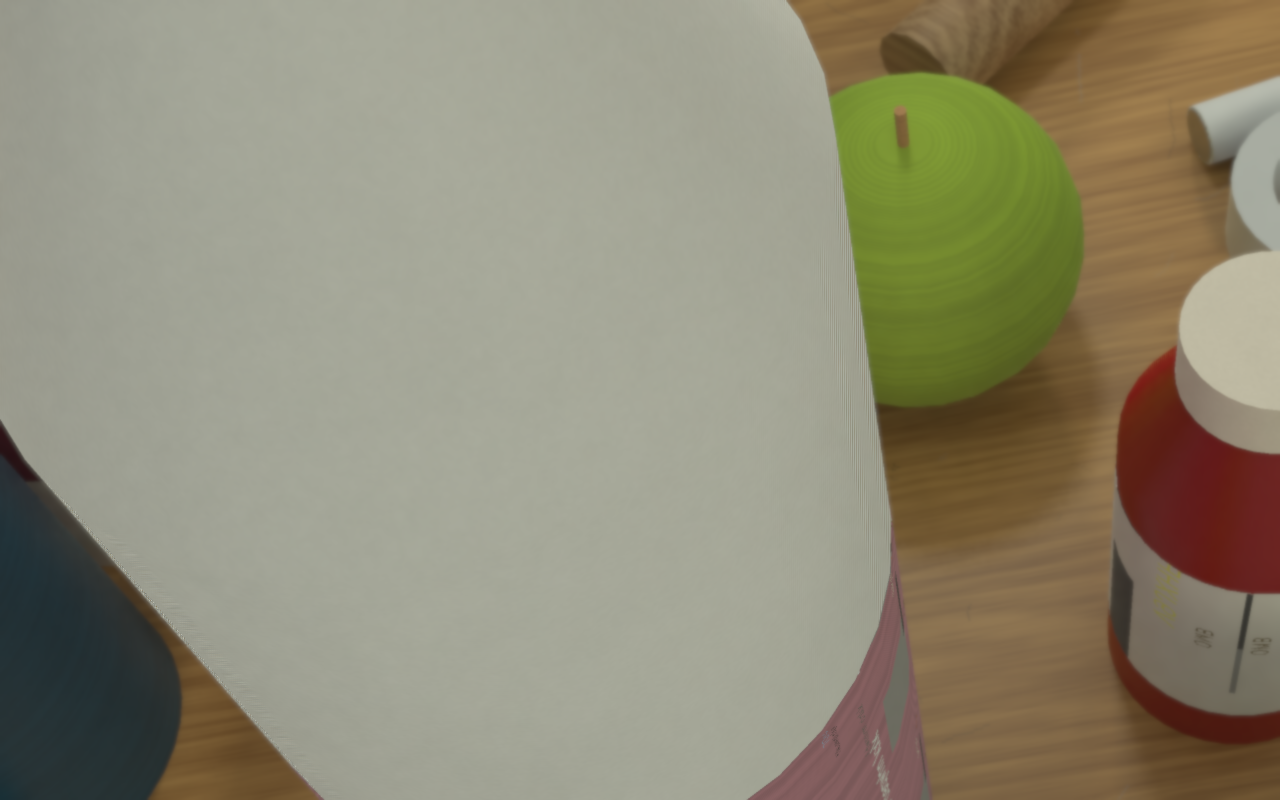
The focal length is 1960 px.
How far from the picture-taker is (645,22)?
16.6cm

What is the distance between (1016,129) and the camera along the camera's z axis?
1.321ft

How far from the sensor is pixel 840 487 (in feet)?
0.689

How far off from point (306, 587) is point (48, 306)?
0.033 meters

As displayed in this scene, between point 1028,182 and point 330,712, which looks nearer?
point 330,712

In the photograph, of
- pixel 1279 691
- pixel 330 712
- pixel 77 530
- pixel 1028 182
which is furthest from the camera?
pixel 77 530

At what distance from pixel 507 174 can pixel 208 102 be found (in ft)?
0.079

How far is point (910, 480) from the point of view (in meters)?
0.432

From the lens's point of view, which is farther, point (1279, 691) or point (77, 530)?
point (77, 530)

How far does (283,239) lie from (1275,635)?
24.2 cm

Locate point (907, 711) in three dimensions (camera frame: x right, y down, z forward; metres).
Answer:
(0.038, 0.045, 0.280)

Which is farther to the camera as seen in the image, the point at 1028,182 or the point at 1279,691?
the point at 1028,182

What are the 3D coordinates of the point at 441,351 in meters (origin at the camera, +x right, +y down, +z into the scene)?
(-0.016, -0.004, 0.161)

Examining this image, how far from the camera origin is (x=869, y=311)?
0.396 metres

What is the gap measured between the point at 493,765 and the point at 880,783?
0.271ft

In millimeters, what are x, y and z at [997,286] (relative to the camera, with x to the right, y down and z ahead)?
(72, -23, 393)

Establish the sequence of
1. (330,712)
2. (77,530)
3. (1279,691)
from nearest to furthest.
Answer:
(330,712) < (1279,691) < (77,530)

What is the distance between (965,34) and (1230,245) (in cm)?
8.0

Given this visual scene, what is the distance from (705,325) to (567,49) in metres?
0.028

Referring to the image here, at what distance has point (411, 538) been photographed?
169 millimetres

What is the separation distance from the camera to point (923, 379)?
15.96 inches

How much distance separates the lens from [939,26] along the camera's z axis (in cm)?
46.6

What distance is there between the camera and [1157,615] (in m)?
0.356
